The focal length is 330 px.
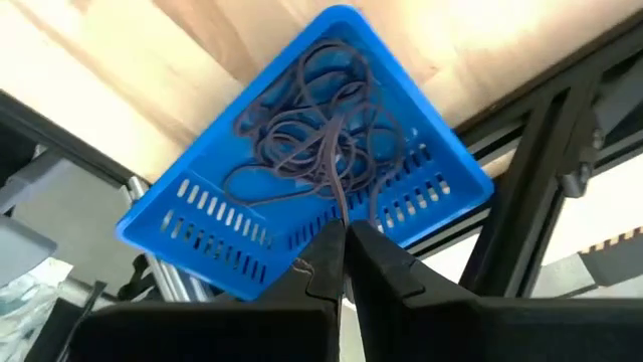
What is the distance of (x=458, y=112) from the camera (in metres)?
0.19

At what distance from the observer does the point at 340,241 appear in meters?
0.09

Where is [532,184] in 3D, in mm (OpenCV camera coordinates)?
(89, 3, 135)

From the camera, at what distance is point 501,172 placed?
0.20 metres

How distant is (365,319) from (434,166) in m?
0.12

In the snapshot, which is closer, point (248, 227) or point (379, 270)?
point (379, 270)

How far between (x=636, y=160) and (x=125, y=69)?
302 mm

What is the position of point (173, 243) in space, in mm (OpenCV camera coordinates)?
(-81, 36, 180)

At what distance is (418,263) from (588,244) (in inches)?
10.18

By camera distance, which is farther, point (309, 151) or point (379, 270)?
point (309, 151)

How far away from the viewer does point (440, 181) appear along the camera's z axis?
0.588 feet

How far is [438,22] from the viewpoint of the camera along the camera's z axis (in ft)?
0.52

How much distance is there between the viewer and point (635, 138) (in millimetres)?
174

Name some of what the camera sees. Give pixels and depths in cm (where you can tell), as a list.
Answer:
- blue basket (301, 160): 19.9 cm
- brownish band (336, 177)

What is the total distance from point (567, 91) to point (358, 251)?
0.14 meters

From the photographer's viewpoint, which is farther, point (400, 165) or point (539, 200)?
point (400, 165)

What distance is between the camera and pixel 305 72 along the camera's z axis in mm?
172

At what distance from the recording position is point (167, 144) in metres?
0.20
